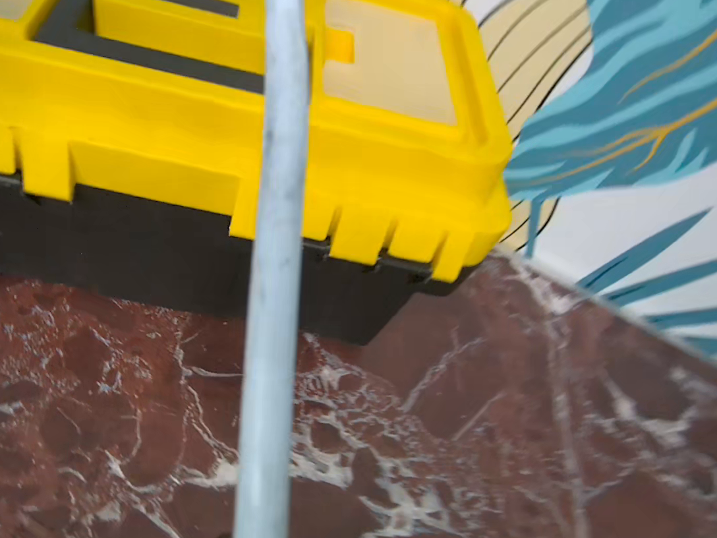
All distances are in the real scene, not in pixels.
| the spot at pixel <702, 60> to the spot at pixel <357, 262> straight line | 31.1 centimetres |
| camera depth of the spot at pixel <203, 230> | 22.1 centimetres |
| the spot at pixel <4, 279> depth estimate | 27.7 centimetres |
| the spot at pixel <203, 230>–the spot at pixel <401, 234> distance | 10.0 centimetres |
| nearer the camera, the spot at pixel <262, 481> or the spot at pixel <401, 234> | the spot at pixel <262, 481> |
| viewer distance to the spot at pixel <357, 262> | 23.9 centimetres |
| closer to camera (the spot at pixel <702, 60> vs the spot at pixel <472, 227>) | the spot at pixel <472, 227> |
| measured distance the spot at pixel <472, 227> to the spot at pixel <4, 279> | 31.7 centimetres |
